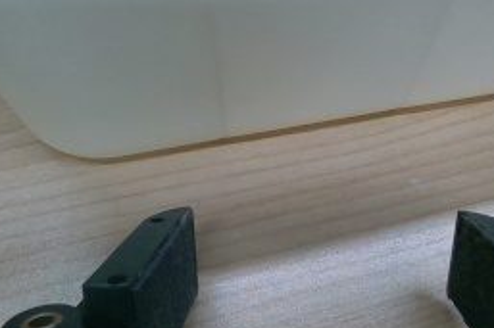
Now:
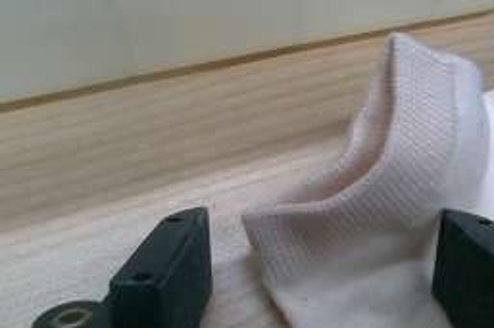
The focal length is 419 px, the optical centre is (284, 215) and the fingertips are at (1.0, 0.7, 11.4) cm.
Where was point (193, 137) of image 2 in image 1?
[461, 175]
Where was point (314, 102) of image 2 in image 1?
out of view
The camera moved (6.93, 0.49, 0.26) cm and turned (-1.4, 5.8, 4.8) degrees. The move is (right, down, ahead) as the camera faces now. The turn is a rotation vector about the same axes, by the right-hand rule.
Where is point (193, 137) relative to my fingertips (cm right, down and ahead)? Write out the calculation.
Same point in image 1: (461, 175)
Lens distortion: small
Corrected for the turn = (461, 175) rotated by (1.4, -5.8, -4.8) degrees = (409, 154)
Parallax in x = 409 − 193 = 216 px
Pixels from centre = 409 − 284 = 125 px
Depth = (focal length × move right − pixels from centre × move ahead) ÷ parallax = (419 × 6.93 − 125 × 0.26) ÷ 216 = (2903.67 − 32.5) ÷ 216 = 2871.17 ÷ 216 = 13.3 cm
Right of the camera = (x − centre x) × depth ÷ focal length = (193 − 284) × 13.3 ÷ 419 = -2.9 cm
Down from the camera = (y − centre y) × depth ÷ focal length = (137 − 215) × 13.3 ÷ 419 = -2.5 cm
Offset = (right, down, depth) − fingertips = (-2.9, -2.5, 13.3) − (1.0, 0.7, 11.4) = (-3.9, -3.2, 1.9) cm
Between the fingers? no
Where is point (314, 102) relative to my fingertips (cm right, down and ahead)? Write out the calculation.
Same point in image 1: out of view, so can't triangulate
Depth ≈ 14.4 cm
Right of the camera = (x − centre x) × depth ÷ focal length = (314 − 284) × 14.4 ÷ 419 = 1.0 cm
Down from the camera = (y − centre y) × depth ÷ focal length = (102 − 215) × 14.4 ÷ 419 = -3.9 cm
Offset = (right, down, depth) − fingertips = (1.0, -3.9, 14.4) − (1.0, 0.7, 11.4) = (0.0, -4.6, 3.0) cm
Between the fingers? no
